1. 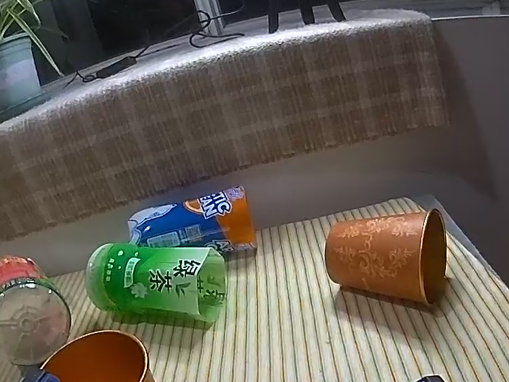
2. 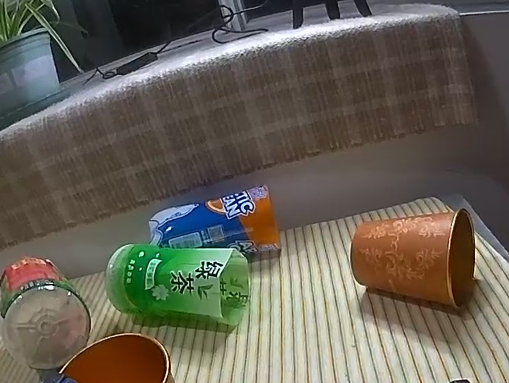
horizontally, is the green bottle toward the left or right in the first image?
left
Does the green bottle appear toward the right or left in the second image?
left
